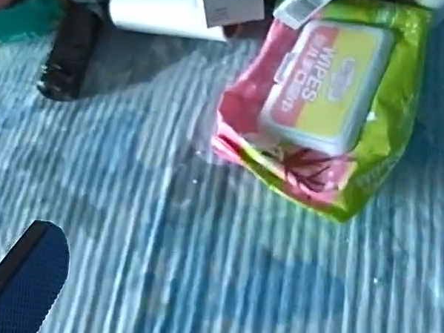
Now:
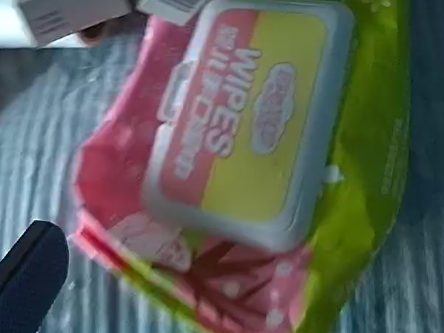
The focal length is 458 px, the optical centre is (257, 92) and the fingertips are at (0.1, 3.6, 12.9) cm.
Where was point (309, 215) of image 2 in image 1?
[355, 136]
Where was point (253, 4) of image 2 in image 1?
[336, 25]
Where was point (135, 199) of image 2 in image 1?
[253, 124]
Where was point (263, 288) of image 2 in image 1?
[324, 171]
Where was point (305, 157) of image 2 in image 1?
[356, 106]
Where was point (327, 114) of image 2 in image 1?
[372, 85]
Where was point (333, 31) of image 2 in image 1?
[381, 43]
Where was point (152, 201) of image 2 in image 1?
[264, 124]
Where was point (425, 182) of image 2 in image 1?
[429, 144]
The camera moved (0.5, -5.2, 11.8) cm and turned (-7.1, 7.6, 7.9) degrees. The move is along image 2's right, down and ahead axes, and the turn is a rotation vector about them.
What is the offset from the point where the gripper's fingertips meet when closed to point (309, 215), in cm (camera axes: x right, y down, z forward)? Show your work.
Same point in image 1: (355, 136)
Lens distortion: small
Without the rotation = (355, 136) rotated by (7.1, -7.6, -7.9) degrees = (294, 69)
Shift in y = 69 − 215 = -146 px
Pixels from centre = 69 − 92 = -23 px
Depth = (focal length × move down − pixels from centre × move ahead) ÷ shift = (458 × (-5.2) − (-23) × 11.8) ÷ (-146) = (-2381.6 − (-271.4)) ÷ (-146) = -2110.2 ÷ (-146) = 14.5 cm
Right of the camera = (x − centre x) × depth ÷ focal length = (309 − 257) × 14.5 ÷ 458 = 1.6 cm
Down from the camera = (y − centre y) × depth ÷ focal length = (215 − 92) × 14.5 ÷ 458 = 3.9 cm
From the fingertips = (right, down, depth) − fingertips = (1.6, 3.9, 14.5) − (0.1, 3.6, 12.9) = (1.5, 0.3, 1.6) cm
Between the fingers? maybe
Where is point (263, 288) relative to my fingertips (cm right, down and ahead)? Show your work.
Same point in image 1: (324, 171)
Lens distortion: significant, but it mostly cancels in the depth
Without the rotation = (324, 171) rotated by (7.1, -7.6, -7.9) degrees = (269, 107)
Shift in y = 107 − 288 = -181 px
Pixels from centre = 107 − 92 = 15 px
Depth = (focal length × move down − pixels from centre × move ahead) ÷ shift = (458 × (-5.2) − 15 × 11.8) ÷ (-181) = (-2381.6 − 177) ÷ (-181) = -2558.6 ÷ (-181) = 14.1 cm
Right of the camera ≈ 0.2 cm
Down from the camera ≈ 6.5 cm
From the fingertips = (right, down, depth) − fingertips = (0.2, 6.5, 14.1) − (0.1, 3.6, 12.9) = (0.1, 2.9, 1.2) cm
Between the fingers? no
